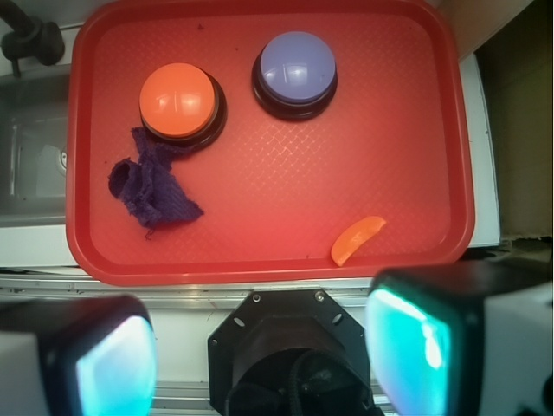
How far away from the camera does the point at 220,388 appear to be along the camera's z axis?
9.97 inches

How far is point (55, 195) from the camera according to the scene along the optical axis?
0.932 ft

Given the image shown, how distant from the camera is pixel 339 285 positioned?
28.4cm

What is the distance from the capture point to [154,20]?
0.296 meters

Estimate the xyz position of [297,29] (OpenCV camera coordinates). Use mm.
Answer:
(37, -197, 300)

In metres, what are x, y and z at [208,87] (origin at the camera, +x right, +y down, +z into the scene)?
(-0.050, -0.114, 0.258)

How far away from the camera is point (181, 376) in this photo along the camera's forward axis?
0.276 meters

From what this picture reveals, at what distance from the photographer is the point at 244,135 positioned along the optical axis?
29.2 centimetres

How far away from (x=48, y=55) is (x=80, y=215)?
178 millimetres

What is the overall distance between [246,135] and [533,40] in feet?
0.979

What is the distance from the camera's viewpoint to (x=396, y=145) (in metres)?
0.297

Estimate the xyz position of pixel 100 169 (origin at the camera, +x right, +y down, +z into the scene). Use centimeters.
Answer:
(-16.6, -4.4, 28.5)

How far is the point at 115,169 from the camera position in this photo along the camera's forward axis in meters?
0.257

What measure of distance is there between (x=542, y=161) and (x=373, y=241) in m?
0.182

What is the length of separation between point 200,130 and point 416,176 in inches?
8.89

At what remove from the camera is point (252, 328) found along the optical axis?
25.6 centimetres

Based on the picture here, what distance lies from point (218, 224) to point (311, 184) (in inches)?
4.00

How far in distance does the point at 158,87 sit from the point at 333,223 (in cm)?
21.0
